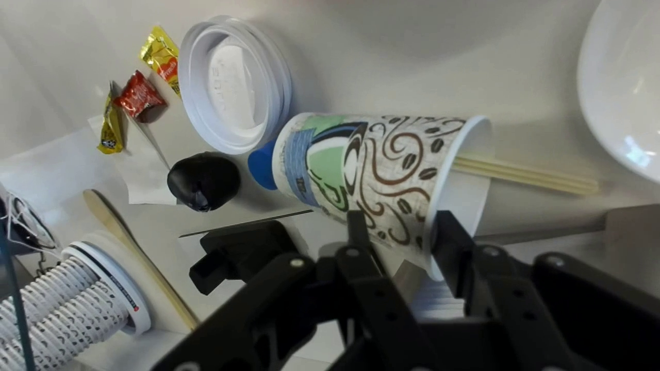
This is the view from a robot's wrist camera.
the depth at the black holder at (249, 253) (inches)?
Maybe 14 in.
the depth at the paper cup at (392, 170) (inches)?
Maybe 6 in.
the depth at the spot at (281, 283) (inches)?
Maybe 4 in.
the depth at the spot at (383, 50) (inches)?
Maybe 9 in.
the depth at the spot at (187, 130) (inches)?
Maybe 15 in.
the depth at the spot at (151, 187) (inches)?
Maybe 18 in.
